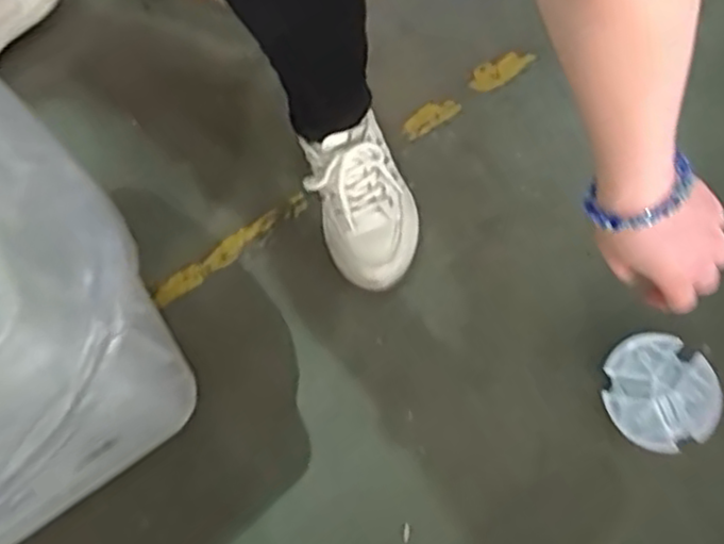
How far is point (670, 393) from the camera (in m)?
0.691
